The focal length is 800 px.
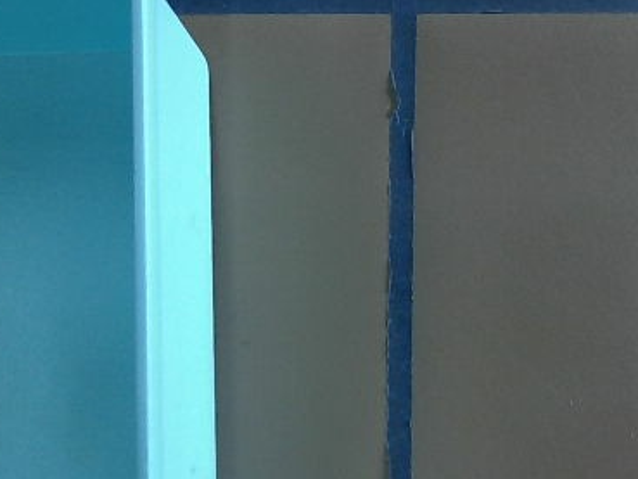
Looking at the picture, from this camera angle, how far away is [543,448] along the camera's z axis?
0.316 meters

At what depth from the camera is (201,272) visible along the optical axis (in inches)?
12.13

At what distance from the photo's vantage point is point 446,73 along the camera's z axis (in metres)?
0.319

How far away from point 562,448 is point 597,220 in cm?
9.2

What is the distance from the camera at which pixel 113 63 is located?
0.334 metres

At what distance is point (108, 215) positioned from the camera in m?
0.335

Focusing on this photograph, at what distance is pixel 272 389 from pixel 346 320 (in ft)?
0.135

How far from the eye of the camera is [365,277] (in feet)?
1.065

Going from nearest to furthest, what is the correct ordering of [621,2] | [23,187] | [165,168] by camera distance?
[165,168]
[621,2]
[23,187]

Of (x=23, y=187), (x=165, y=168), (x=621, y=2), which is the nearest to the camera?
(x=165, y=168)

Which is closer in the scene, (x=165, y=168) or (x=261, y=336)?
(x=165, y=168)

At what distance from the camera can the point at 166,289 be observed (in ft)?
0.822

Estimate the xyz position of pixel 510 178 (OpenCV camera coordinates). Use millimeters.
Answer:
(77, -24, 317)

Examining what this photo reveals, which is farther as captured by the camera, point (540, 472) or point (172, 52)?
point (540, 472)

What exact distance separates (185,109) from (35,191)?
0.299 ft

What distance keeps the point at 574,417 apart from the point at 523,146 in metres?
0.111

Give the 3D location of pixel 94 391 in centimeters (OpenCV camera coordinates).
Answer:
(-9.0, 6.1, 33.6)

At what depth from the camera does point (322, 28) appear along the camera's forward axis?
0.326 metres

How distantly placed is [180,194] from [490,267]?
12.6cm

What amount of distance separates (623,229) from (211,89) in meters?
0.177

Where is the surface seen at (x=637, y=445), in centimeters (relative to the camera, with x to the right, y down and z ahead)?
(12.6, 8.2, 31.1)

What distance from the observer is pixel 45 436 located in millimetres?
339
